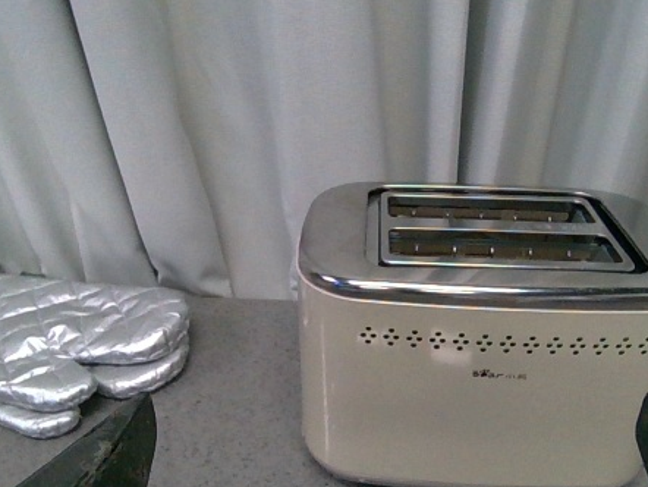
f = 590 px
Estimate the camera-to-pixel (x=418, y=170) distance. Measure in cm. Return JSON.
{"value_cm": 57.4}

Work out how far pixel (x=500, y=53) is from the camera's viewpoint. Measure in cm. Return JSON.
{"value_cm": 50.9}

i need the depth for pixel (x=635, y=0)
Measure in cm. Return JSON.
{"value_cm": 49.1}

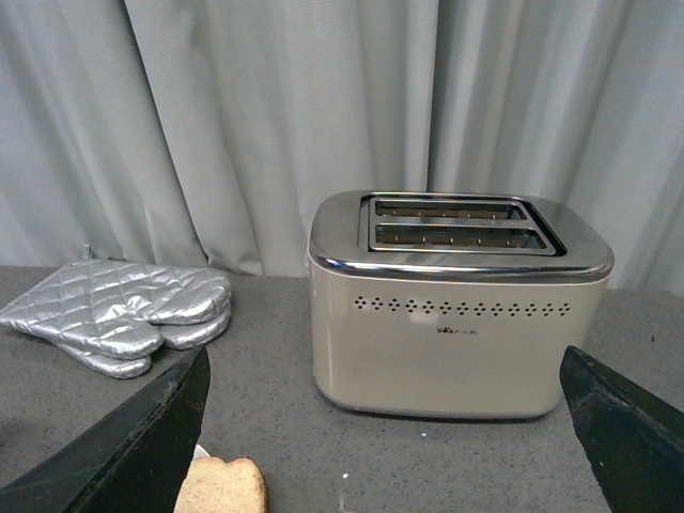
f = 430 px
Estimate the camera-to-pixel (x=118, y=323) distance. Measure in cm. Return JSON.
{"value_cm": 48.7}

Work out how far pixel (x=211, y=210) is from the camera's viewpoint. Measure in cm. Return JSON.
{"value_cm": 57.2}

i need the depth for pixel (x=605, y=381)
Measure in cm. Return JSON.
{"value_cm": 8.4}

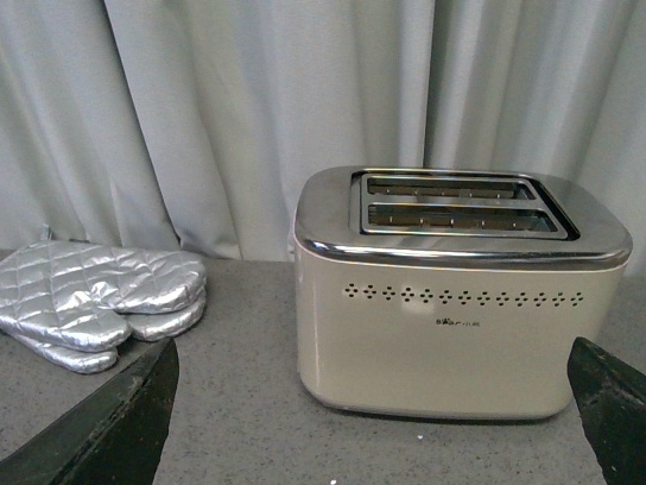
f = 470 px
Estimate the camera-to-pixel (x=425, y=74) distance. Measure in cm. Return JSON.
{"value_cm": 50.4}

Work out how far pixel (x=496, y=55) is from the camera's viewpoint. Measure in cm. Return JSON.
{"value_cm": 52.6}

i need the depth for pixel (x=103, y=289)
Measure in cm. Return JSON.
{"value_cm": 51.9}

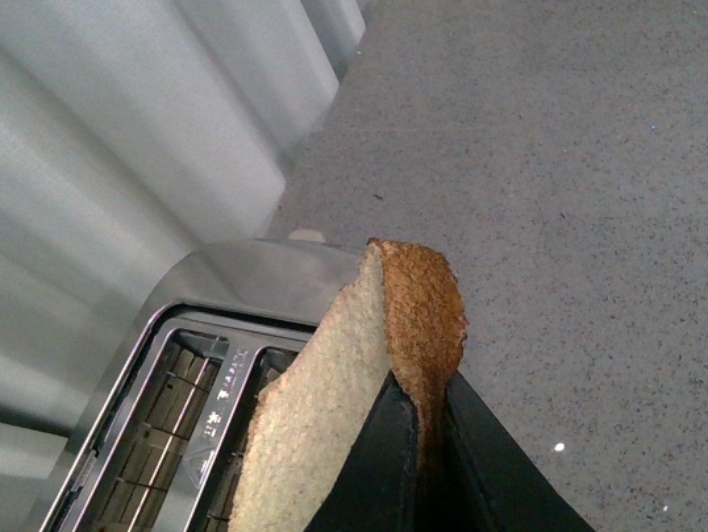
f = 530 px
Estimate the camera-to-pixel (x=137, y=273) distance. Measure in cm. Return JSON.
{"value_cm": 41.7}

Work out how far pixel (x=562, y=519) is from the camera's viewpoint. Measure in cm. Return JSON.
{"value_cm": 6.2}

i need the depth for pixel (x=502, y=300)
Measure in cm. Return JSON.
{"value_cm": 40.1}

